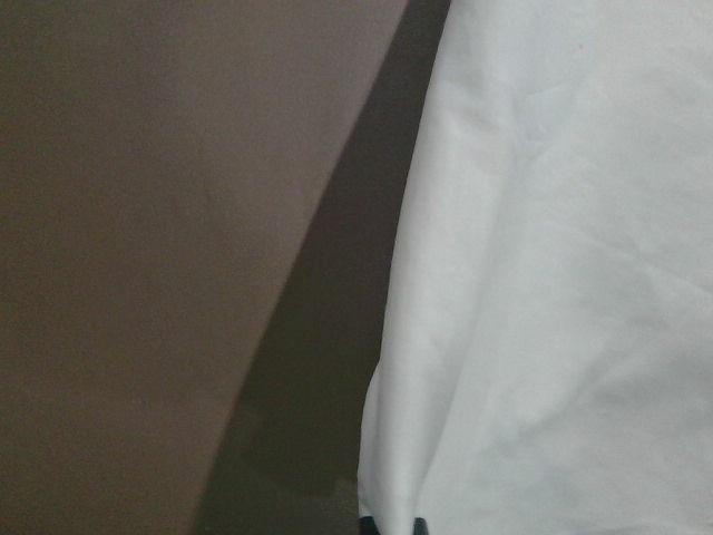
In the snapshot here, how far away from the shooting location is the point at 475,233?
7.37 inches

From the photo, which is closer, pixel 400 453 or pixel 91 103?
pixel 400 453

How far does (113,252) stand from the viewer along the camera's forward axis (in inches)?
7.55

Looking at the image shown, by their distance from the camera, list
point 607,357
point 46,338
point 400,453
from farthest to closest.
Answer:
1. point 607,357
2. point 46,338
3. point 400,453

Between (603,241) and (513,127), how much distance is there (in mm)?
65

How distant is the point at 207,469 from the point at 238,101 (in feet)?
0.463

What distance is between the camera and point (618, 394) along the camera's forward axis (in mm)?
219

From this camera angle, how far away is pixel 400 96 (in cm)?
21.2

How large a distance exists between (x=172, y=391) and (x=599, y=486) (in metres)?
0.177

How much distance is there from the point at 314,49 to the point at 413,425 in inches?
5.81

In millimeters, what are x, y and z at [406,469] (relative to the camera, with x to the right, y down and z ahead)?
(14, 58, 151)

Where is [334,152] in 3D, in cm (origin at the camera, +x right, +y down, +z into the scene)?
(-0.9, -4.7, 20.7)

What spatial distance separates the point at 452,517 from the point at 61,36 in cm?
23.1

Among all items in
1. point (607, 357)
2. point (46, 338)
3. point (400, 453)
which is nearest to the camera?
point (400, 453)

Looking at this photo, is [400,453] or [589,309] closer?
[400,453]

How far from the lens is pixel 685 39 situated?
0.765 feet

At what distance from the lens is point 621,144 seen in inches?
8.91

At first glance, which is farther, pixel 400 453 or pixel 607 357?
pixel 607 357

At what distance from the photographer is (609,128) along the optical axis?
0.226m

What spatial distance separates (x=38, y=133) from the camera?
0.616ft

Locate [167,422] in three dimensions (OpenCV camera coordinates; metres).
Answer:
(-0.071, 0.057, 0.194)

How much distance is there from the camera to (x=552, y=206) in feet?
0.717
